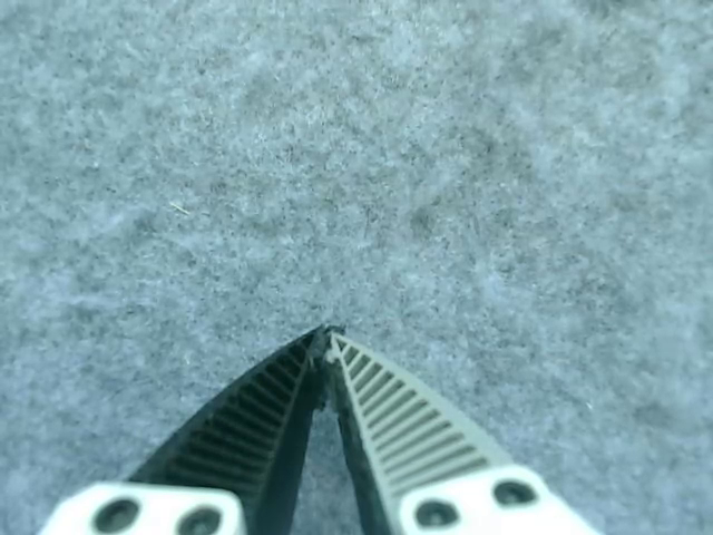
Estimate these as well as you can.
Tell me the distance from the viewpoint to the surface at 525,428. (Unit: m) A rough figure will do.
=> 0.13m
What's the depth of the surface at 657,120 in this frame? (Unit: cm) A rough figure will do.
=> 14cm
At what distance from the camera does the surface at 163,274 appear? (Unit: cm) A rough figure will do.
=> 14cm
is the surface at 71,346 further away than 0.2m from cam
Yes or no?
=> no
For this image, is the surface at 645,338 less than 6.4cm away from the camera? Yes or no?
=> no
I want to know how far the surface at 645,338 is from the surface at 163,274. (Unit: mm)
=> 131mm
